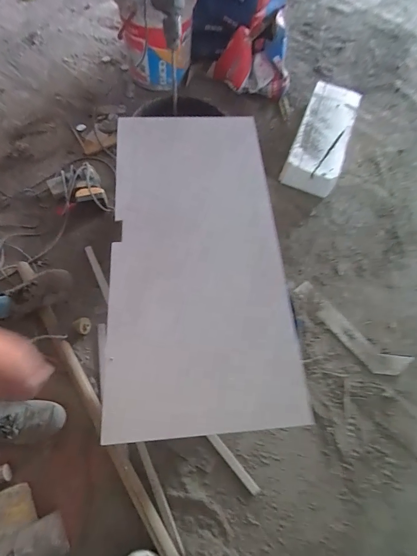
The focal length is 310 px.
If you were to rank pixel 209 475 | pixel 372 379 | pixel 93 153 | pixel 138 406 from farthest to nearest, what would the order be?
pixel 93 153
pixel 372 379
pixel 209 475
pixel 138 406

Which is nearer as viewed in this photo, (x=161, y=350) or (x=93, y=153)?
(x=161, y=350)

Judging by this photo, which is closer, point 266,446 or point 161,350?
point 161,350

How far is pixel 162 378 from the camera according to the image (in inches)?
22.98

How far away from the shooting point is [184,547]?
75.9 cm

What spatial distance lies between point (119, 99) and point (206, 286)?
108.2 cm

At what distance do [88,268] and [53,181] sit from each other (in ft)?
1.188

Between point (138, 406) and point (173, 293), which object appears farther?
point (173, 293)

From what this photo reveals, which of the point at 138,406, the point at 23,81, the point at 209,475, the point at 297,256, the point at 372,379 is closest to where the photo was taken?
the point at 138,406

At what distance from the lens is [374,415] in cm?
91.5

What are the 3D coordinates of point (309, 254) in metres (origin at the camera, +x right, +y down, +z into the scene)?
(0.367, -0.085, 1.124)

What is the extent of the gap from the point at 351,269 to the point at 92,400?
940 millimetres

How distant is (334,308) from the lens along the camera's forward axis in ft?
3.417

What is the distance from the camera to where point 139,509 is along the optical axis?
0.772 metres

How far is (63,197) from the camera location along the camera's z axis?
1.138 metres

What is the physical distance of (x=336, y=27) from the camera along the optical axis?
165.4cm

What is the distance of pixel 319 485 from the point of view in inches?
32.74

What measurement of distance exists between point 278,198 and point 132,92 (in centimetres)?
81.0

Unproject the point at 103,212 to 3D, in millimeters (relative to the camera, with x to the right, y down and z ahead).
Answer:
(-369, -230, 1093)

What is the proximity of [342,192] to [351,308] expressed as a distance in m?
0.478

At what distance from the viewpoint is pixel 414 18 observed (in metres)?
1.826

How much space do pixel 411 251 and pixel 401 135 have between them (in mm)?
596

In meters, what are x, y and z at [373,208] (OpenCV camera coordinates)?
(0.641, -0.270, 1.210)
